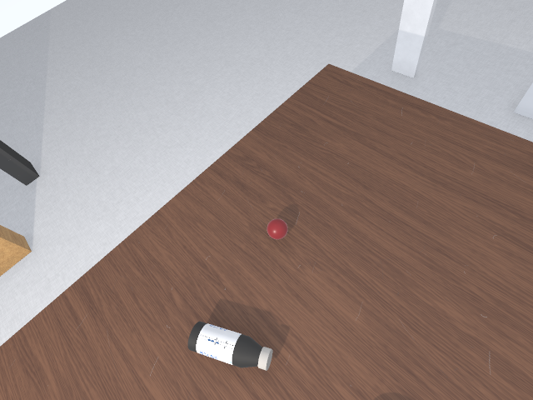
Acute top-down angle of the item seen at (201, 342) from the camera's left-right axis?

17°

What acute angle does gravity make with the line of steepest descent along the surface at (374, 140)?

90°

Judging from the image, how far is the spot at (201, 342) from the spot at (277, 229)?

0.223 meters

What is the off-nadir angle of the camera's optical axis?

34°

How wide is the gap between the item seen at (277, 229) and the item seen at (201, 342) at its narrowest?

0.173 meters

